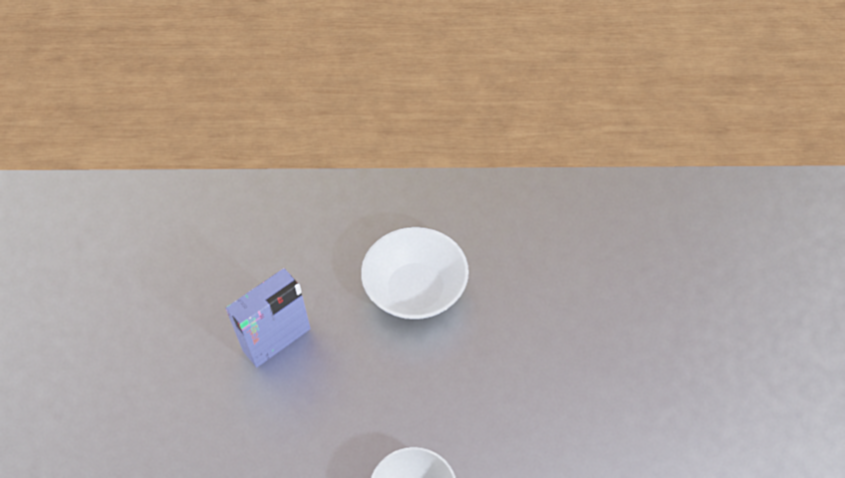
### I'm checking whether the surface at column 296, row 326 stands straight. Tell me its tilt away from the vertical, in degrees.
0

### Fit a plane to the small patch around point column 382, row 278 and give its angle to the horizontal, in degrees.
41

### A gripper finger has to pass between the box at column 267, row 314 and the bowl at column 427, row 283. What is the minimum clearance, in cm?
7.0

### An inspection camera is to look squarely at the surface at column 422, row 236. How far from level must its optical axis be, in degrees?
26

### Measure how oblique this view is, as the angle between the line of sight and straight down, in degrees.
35

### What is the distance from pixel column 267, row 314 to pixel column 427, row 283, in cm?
20.3

